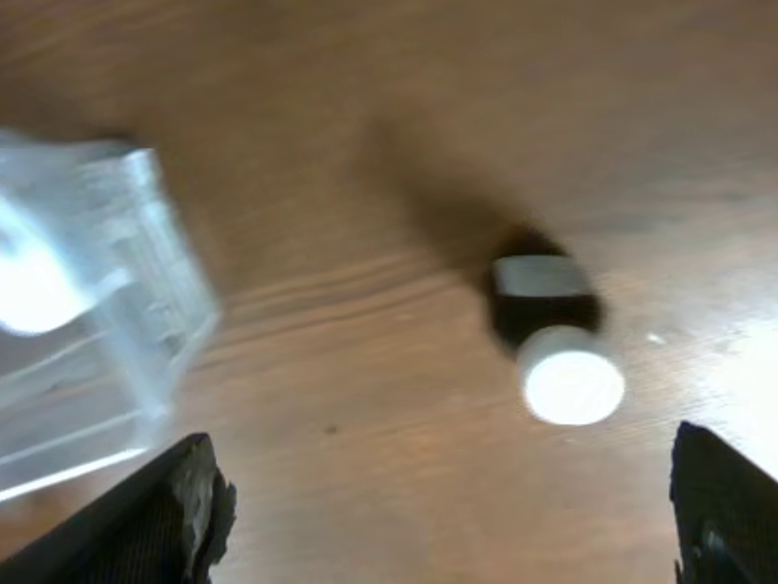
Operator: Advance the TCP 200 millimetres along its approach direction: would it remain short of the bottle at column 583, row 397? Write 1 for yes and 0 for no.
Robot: 0
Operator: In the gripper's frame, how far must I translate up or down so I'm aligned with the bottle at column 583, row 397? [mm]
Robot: In gripper coordinates, the vertical correction needed to align with the bottle at column 583, row 397 is 63 millimetres down.
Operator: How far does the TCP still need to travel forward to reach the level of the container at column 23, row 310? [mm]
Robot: Around 121 millimetres to go.
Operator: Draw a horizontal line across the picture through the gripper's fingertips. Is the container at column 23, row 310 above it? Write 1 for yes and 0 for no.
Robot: 1.
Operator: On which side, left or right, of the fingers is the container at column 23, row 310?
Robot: Left!
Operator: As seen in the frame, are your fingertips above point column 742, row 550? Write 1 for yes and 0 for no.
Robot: 1.
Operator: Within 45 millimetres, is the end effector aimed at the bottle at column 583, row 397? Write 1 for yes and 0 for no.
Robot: 0
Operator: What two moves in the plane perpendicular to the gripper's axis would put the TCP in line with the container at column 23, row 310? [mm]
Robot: The gripper should go 148 millimetres to the left and 45 millimetres down.
